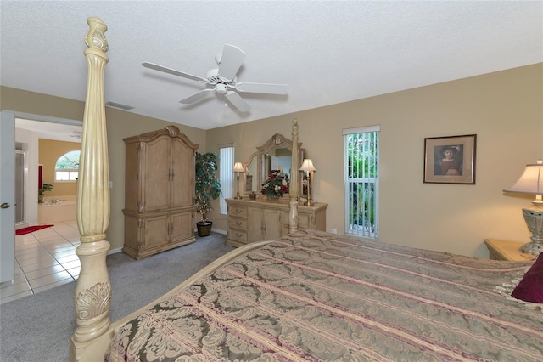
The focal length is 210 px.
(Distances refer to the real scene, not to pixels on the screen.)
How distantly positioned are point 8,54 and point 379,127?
4.37 metres

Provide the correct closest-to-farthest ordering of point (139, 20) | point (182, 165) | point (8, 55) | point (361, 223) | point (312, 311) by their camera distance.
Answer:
1. point (312, 311)
2. point (139, 20)
3. point (8, 55)
4. point (361, 223)
5. point (182, 165)

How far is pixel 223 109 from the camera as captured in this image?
3.83 metres

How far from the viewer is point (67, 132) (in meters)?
5.58

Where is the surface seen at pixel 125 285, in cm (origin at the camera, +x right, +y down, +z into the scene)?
(-184, 132, 267)

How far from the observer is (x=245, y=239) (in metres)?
4.02

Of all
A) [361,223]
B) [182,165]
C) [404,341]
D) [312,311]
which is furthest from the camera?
[182,165]

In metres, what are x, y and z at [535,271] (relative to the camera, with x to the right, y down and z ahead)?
(1.43, 0.49, 1.15)

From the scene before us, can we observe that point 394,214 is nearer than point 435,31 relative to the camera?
No

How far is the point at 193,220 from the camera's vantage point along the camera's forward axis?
437cm

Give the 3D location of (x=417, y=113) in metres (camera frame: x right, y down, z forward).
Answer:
(1.97, -0.91, 2.86)

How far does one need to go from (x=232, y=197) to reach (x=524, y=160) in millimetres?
4449

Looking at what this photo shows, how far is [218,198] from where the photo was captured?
5.15 metres

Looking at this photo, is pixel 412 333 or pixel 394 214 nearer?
pixel 412 333

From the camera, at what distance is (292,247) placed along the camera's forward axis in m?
1.86

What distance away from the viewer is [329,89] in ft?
9.66

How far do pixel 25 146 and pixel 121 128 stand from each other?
3.81 m

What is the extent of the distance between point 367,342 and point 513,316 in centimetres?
74

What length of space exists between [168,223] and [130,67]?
8.51 ft

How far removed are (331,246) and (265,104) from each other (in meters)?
2.54

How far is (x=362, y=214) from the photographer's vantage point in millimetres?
3344

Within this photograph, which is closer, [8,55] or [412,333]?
[412,333]

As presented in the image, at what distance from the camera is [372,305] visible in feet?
3.37
